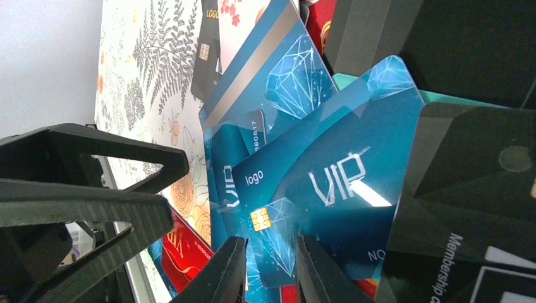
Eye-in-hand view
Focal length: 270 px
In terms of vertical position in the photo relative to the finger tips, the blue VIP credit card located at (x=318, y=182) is further up.
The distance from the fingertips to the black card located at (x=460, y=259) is 5.5 centimetres.
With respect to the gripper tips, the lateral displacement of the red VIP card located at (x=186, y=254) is 5.8 centimetres left.
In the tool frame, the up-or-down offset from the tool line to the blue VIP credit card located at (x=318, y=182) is 2.4 centimetres up.
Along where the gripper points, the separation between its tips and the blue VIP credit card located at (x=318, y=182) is 0.6 centimetres.
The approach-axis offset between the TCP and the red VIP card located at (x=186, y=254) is 6.0 centimetres.
